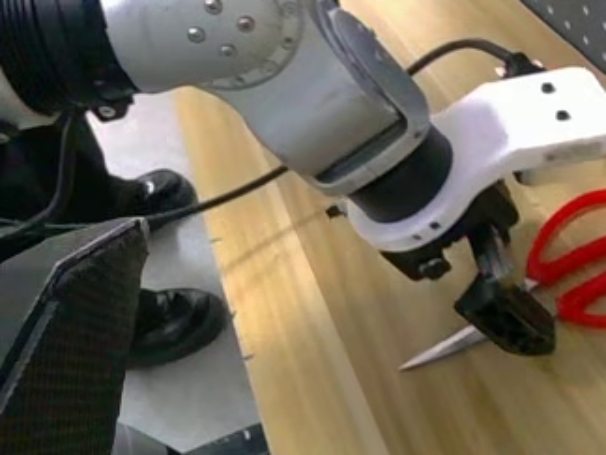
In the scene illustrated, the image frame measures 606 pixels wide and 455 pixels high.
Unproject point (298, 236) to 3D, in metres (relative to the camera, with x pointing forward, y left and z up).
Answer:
(0.475, 0.003, -0.006)

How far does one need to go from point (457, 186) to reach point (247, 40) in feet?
0.39

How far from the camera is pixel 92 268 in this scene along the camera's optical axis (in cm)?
8.4

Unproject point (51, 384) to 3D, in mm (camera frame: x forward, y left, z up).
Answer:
(72, 24, -15)

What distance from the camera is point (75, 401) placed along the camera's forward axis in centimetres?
7.7

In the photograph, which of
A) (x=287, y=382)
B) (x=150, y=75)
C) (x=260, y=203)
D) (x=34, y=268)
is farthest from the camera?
(x=260, y=203)

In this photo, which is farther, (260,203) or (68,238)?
(260,203)

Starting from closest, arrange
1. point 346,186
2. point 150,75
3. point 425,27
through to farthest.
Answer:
point 150,75 < point 346,186 < point 425,27

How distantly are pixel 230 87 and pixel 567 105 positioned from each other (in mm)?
146

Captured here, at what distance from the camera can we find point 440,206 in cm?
32.5

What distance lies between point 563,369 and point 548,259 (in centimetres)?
7.1

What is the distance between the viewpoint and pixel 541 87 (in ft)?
1.05

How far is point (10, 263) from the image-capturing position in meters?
0.08

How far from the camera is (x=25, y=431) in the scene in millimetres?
68

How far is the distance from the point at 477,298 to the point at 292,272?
145mm

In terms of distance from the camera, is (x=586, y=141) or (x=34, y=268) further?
(x=586, y=141)

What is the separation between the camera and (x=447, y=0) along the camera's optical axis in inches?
23.69

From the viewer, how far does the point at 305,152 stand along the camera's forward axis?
11.81 inches

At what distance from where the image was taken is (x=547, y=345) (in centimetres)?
36.0

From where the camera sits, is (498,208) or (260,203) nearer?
(498,208)

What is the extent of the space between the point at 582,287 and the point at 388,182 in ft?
0.45

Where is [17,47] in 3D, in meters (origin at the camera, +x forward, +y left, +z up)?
(0.265, 0.102, 0.065)

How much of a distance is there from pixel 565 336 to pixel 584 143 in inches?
4.50
